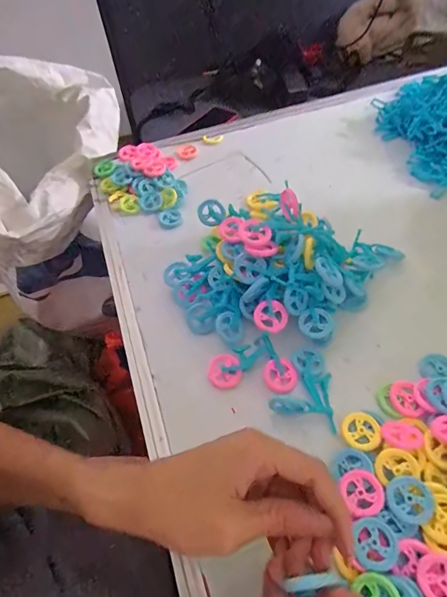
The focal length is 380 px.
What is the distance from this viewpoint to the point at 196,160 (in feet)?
1.78

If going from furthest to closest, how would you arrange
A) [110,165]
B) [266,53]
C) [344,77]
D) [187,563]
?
[344,77] > [266,53] > [110,165] > [187,563]

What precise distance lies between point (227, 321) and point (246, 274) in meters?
0.05

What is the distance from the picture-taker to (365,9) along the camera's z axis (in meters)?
1.00

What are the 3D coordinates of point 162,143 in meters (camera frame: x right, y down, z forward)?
(-0.092, -0.233, 0.571)

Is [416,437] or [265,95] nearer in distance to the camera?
[416,437]

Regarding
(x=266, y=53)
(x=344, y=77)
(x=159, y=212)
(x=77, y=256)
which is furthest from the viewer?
(x=344, y=77)

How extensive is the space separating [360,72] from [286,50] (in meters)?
0.24

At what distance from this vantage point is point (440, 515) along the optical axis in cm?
25.3

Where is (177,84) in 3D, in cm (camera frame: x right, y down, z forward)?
(-11.7, -53.9, 95.5)

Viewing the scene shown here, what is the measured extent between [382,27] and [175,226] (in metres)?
1.00

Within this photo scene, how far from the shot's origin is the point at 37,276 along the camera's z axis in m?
0.63

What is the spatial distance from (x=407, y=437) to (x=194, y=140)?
48.3cm

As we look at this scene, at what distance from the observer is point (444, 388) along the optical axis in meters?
0.30

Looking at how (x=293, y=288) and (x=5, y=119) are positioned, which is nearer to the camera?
(x=293, y=288)

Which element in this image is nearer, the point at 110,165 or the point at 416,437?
the point at 416,437

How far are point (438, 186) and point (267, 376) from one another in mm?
339

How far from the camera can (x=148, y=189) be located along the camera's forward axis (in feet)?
1.63

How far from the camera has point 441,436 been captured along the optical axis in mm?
276

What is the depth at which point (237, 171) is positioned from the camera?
0.52m

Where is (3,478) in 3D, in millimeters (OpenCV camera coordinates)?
(-144, 118, 249)

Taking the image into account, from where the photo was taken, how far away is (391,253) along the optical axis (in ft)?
1.33

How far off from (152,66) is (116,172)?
60.1cm
